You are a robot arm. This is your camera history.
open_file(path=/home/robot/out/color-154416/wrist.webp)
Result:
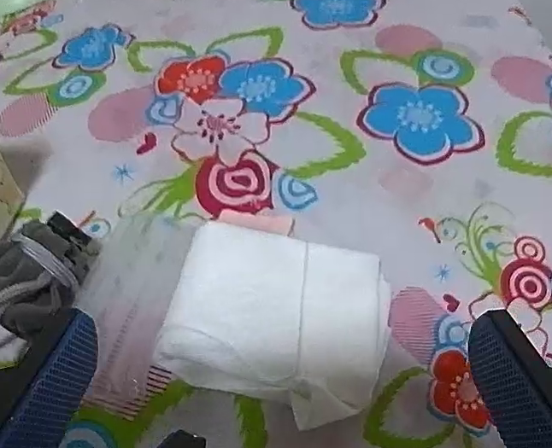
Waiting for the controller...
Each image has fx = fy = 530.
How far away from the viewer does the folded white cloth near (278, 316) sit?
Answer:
Around 20.4 cm.
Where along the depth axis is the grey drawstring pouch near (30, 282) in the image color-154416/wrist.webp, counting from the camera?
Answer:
Around 21.7 cm.
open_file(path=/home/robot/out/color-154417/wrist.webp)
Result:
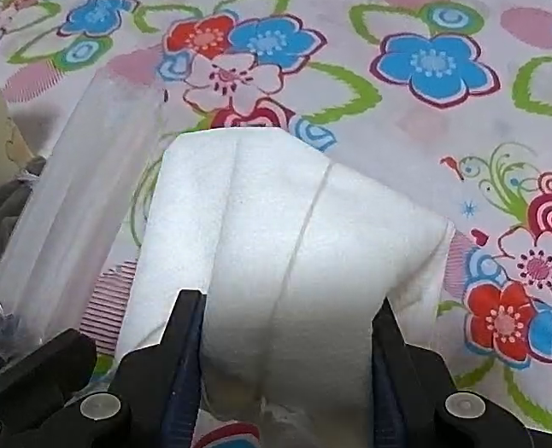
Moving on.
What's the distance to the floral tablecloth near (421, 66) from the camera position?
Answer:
Around 31.0 cm.
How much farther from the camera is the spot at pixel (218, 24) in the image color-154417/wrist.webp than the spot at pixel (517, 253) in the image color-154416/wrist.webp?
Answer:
12.8 cm.
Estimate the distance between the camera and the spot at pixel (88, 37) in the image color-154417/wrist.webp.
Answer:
Around 38.8 cm.
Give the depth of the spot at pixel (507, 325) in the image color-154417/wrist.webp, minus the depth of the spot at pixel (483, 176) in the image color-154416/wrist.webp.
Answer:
-9.0 cm.
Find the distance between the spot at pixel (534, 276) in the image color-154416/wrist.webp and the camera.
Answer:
Around 23.5 cm.
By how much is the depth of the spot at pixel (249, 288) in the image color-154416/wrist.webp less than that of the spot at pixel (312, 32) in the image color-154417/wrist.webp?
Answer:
13.8 cm.
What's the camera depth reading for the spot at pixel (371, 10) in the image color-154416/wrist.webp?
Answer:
Around 42.7 cm.
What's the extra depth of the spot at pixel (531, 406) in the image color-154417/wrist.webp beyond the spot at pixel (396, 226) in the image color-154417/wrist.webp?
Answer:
Around 5.5 cm.
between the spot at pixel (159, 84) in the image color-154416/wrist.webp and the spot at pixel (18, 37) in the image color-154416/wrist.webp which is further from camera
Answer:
The spot at pixel (18, 37) in the image color-154416/wrist.webp.
